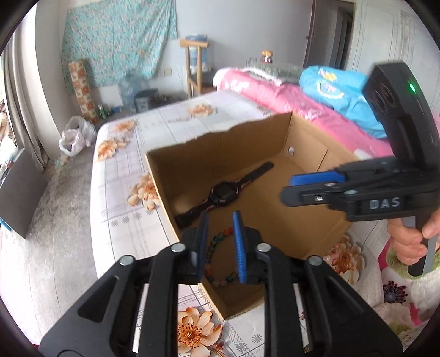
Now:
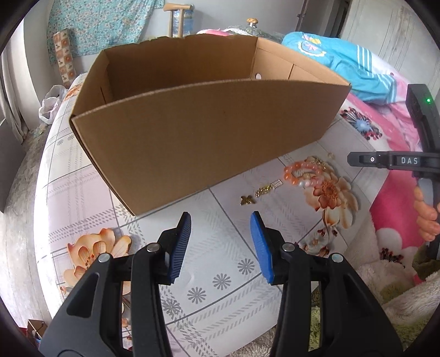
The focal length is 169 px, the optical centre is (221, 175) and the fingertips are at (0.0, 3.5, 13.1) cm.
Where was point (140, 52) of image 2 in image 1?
[188, 150]
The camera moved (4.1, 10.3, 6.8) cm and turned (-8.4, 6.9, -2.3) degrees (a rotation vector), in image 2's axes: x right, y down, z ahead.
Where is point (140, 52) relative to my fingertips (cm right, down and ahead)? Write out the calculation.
Match in image 1: (188, 150)
Lens distortion: too large to triangulate
Depth by eye ≈ 18.7 cm
Right of the camera ≈ -12.5 cm
Down from the camera ≈ -19.0 cm
Offset = (right, down, depth) − fingertips = (-12.5, -19.0, 18.7) − (0.0, 3.5, 13.1) = (-12.5, -22.5, 5.6) cm
If I closed now, would that point be between the fingertips? no
